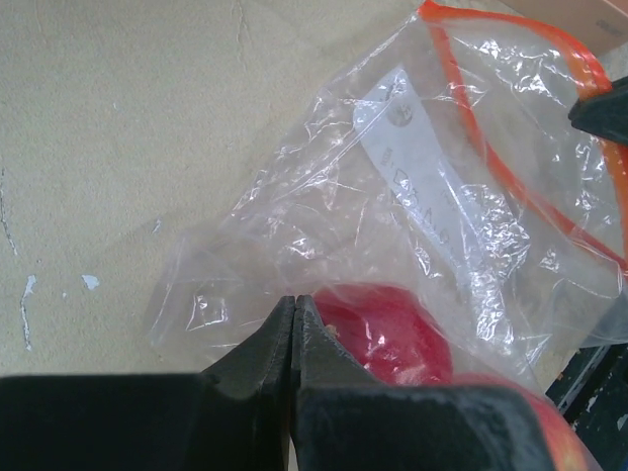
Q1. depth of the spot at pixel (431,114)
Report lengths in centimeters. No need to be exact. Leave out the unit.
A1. 26

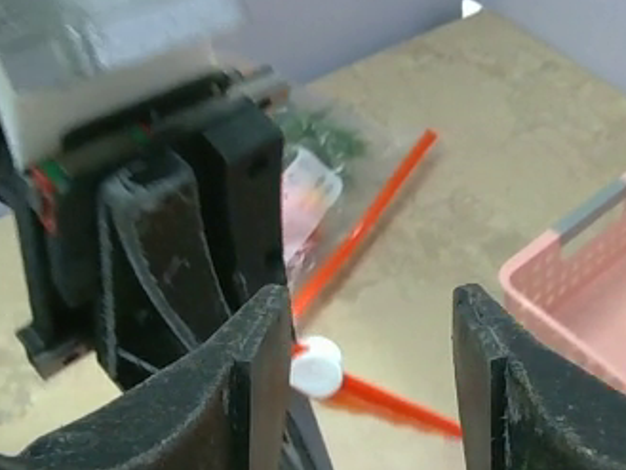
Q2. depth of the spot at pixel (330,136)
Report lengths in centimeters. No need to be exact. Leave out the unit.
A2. 70

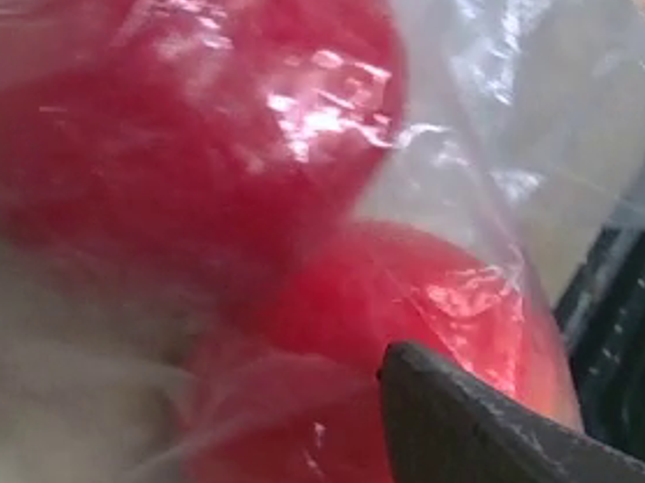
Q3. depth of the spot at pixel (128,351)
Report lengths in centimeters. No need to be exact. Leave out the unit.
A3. 19

